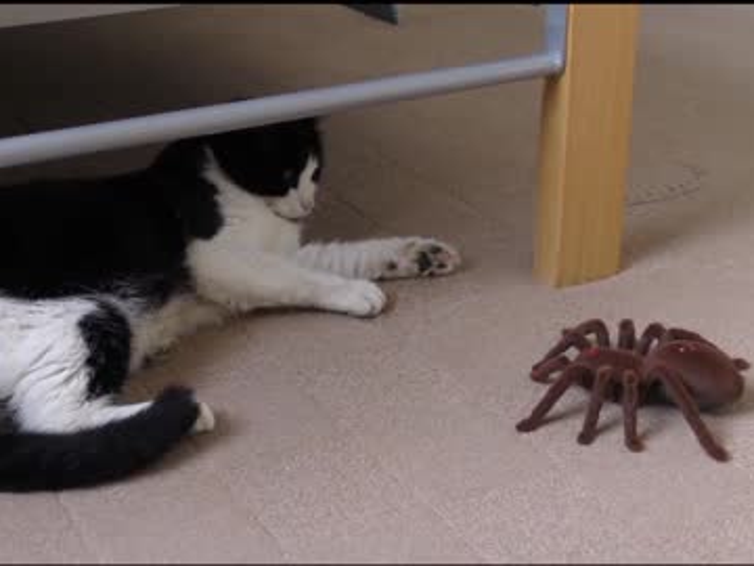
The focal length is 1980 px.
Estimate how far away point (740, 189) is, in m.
2.093
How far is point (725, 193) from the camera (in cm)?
208.1
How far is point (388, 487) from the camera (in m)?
1.537
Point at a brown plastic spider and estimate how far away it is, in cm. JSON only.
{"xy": [639, 376], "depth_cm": 159.1}
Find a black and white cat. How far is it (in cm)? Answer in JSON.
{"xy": [97, 305], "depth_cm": 165.0}
